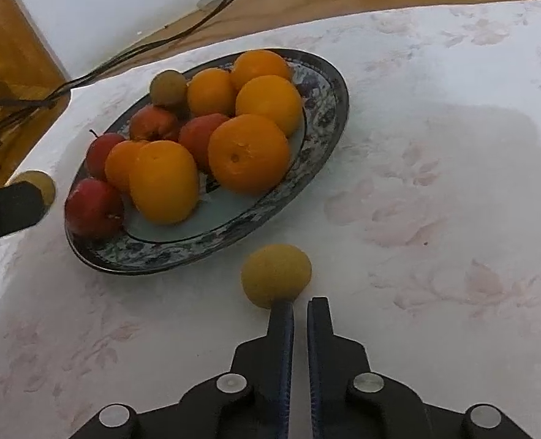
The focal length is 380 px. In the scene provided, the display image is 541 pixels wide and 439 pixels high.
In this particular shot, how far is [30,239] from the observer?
0.239m

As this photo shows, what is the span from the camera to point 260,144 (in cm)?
15.2

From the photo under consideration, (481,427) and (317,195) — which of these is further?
(317,195)

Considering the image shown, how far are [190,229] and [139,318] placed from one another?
0.048 meters

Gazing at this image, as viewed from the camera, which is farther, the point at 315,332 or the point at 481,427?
the point at 315,332

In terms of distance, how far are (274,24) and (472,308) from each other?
0.318m

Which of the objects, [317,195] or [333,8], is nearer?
[317,195]

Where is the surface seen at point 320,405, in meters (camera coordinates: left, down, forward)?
(-0.010, 0.041, 0.075)

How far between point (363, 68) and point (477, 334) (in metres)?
0.175

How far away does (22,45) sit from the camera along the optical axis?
16.01 inches

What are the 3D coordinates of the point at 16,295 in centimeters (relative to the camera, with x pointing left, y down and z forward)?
(16.9, 5.0, 20.6)

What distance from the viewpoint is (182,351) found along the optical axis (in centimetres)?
14.3

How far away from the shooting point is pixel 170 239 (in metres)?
0.176

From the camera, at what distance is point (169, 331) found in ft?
0.494

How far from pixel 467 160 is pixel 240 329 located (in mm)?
119

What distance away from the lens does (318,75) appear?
20.4 centimetres

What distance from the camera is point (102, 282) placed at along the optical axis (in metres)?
0.183
